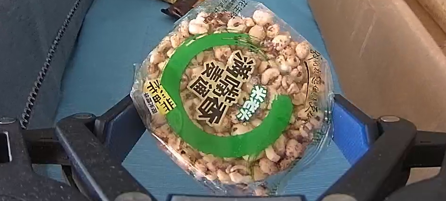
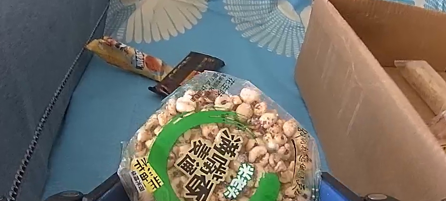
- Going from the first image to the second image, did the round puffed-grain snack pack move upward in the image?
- No
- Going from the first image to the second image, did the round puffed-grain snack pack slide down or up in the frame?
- Down
